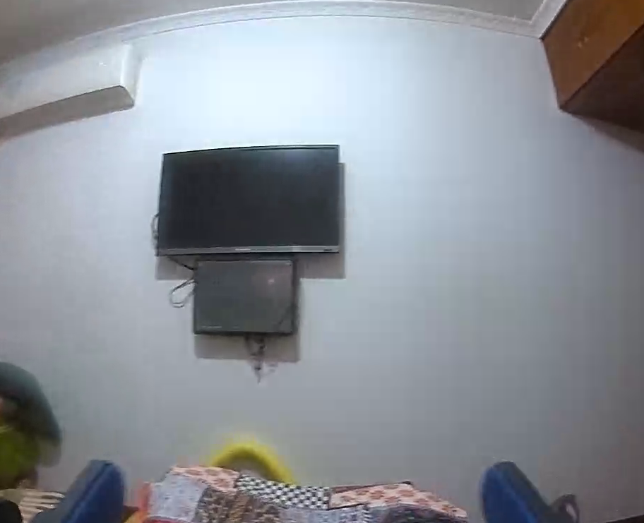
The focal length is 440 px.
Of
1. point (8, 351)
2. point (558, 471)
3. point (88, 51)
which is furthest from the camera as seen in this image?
point (88, 51)

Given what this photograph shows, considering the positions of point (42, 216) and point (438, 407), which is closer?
point (438, 407)

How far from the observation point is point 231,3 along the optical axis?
1.861 meters

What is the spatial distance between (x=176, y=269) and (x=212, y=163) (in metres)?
0.456

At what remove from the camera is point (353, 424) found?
62.89 inches

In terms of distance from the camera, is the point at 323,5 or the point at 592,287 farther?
the point at 323,5

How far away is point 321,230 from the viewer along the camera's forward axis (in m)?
1.641

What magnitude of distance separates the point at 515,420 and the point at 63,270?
2.057m

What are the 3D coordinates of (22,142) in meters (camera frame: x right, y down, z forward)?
(-1.523, -0.708, 1.840)

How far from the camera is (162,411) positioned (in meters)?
1.618

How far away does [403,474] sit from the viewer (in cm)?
156.2

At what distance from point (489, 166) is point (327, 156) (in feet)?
2.240

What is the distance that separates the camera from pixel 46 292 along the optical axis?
67.11 inches

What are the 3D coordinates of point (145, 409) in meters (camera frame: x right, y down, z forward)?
(-0.729, 0.589, 1.620)

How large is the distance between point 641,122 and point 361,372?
6.094 feet

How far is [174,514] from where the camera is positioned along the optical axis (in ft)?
2.505

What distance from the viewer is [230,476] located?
3.259 ft

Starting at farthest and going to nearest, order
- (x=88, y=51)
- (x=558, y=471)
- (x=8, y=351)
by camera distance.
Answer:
1. (x=88, y=51)
2. (x=8, y=351)
3. (x=558, y=471)

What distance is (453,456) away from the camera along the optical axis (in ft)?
5.141

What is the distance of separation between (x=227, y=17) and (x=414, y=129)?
3.508 feet

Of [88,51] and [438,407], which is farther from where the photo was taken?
[88,51]

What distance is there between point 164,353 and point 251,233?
597 mm

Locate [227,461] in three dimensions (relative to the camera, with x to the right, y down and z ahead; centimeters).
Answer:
(-37.5, 78.0, 156.3)
